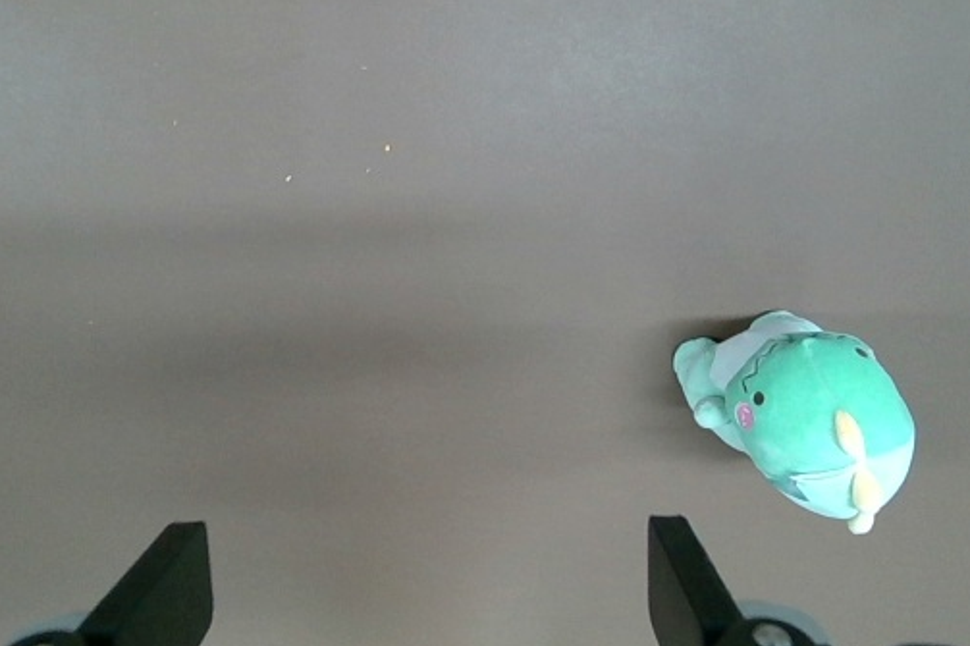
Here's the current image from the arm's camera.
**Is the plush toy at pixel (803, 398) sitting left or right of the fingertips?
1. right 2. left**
1. right

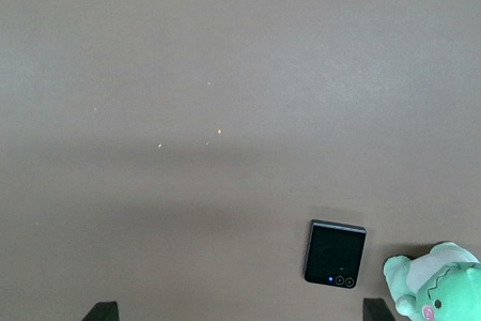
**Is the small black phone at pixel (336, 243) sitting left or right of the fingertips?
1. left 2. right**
2. right

